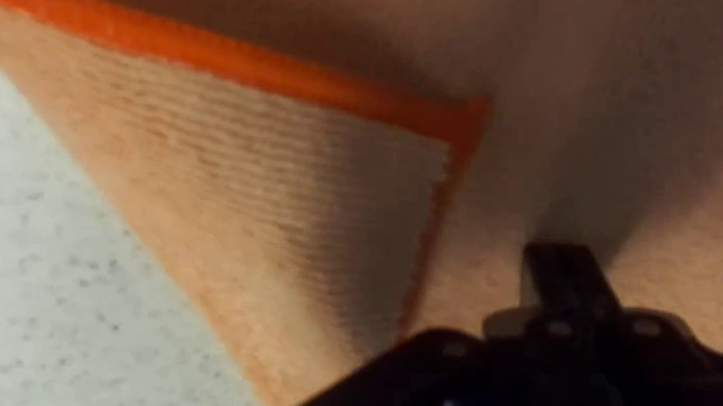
Straight-line distance, point 652,113 to point 299,200? In centimetres, please. Tell me briefly. -> Somewhere around 7.5 cm.
Say the depth of point 314,359. In centimetres, please. Answer in a sentence. -> That's 16.2 cm.
I want to know how far point 652,113 is from the camera. In centimetres, please. Tell me briefly. -> Estimated at 15.2 cm.
What depth would a depth sensor at the camera report for point 598,40? In centimetres, please. Answer in a sentence. -> Point 598,40 sits about 14.2 cm away.
camera to point 299,200 distance pls
In centimetres, please. Tell me briefly. -> Somewhere near 13.9 cm.
